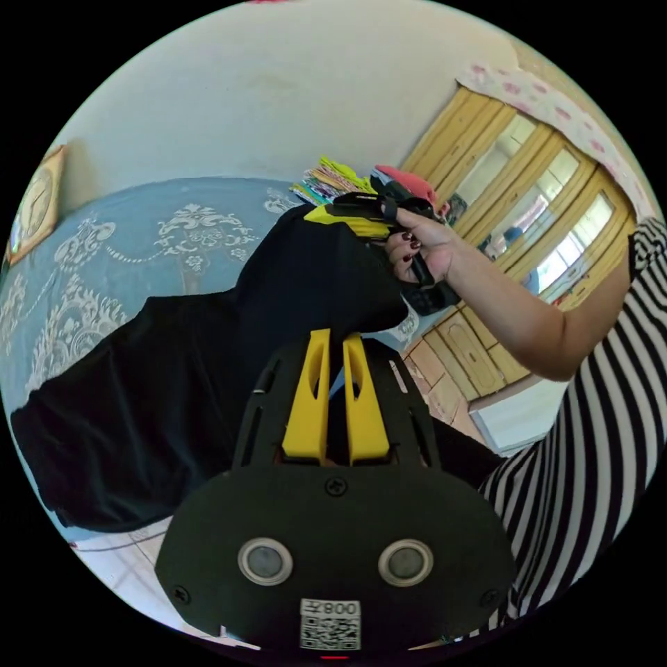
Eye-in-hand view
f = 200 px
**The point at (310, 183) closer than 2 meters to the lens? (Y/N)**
Y.

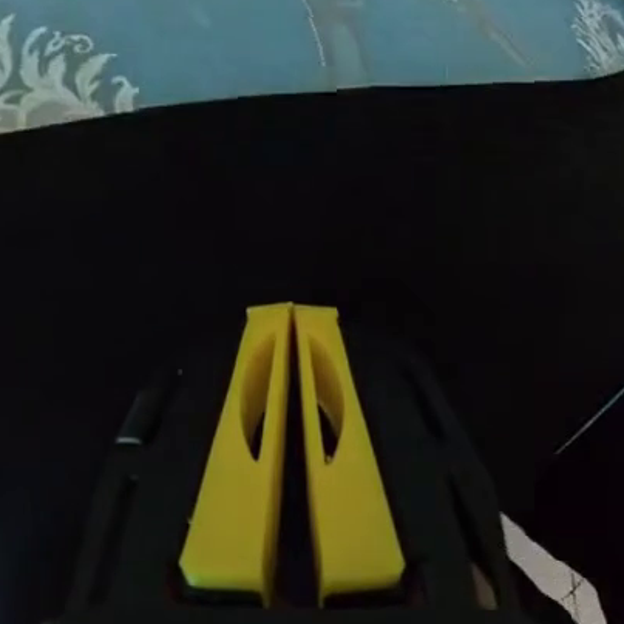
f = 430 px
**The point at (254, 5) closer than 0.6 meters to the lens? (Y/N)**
Y.

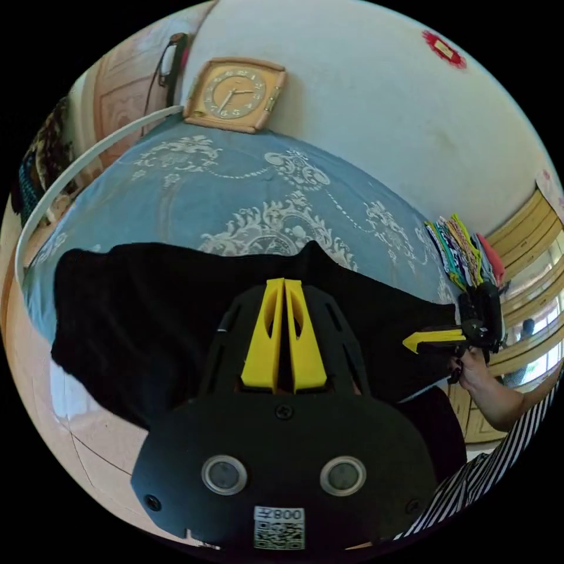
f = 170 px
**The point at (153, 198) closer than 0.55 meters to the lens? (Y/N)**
Y.

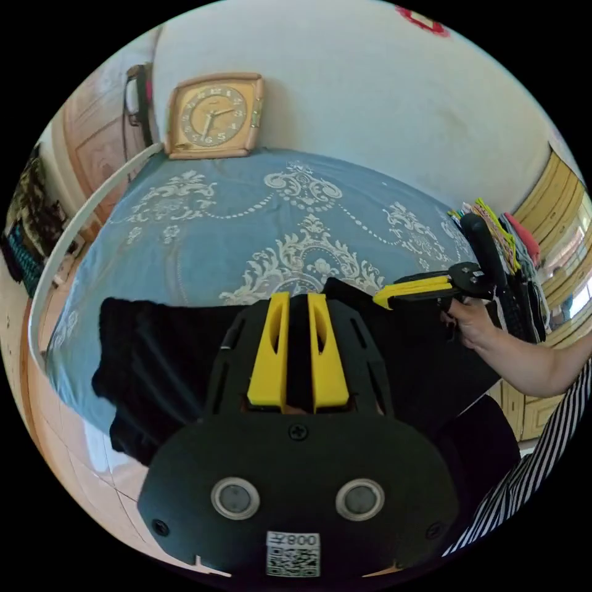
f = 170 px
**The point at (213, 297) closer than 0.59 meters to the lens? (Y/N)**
Y.

